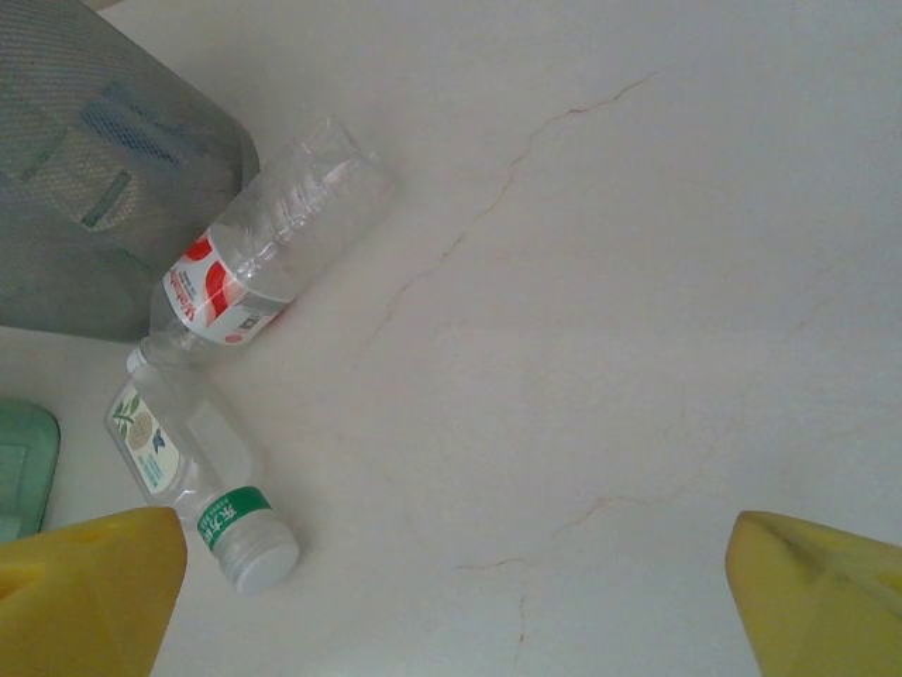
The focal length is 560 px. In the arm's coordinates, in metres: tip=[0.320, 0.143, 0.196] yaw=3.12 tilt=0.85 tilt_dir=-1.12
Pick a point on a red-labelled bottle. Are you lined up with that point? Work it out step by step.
Red-labelled bottle: at (233, 268)
Where the gripper would land if lowered straight down: (641, 508)
Offset right in the image ≈ -0.218 m
Offset up in the image ≈ 0.137 m
Image right, in the arm's axes = (cos(yaw), sin(yaw)) = (cos(3.12), sin(3.12)) = (-1.000, 0.022)
Image up, in the arm's axes = (-sin(yaw), cos(yaw)) = (-0.022, -1.000)
Move = offset right × image right + offset up × image up = -0.218 × (-1.000, 0.022) + 0.137 × (-0.022, -1.000) = (0.215, -0.142) m
New position = tip + move = (0.320, 0.143) + (0.215, -0.142) = (0.535, 0.001) m
Length of the move = √(0.215² + (-0.142)²) = 0.258 m
Lined up (within 0.02 m)? 0.258 ≥ 0.02, so no
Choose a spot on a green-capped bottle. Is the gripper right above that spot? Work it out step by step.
Green-capped bottle: at (212, 494)
Where the gripper would land if lowered straight down: (641, 508)
Offset right in the image ≈ -0.238 m
Offset up in the image ≈ 0.005 m
Image right, in the arm's axes = (cos(yaw), sin(yaw)) = (cos(3.12), sin(3.12)) = (-1.000, 0.022)
Image up, in the arm's axes = (-sin(yaw), cos(yaw)) = (-0.022, -1.000)
Move = offset right × image right + offset up × image up = -0.238 × (-1.000, 0.022) + 0.005 × (-0.022, -1.000) = (0.238, -0.010) m
New position = tip + move = (0.320, 0.143) + (0.238, -0.010) = (0.558, 0.133) m
Length of the move = √(0.238² + (-0.010)²) = 0.238 m
Lined up (within 0.02 m)? 0.238 ≥ 0.02, so no
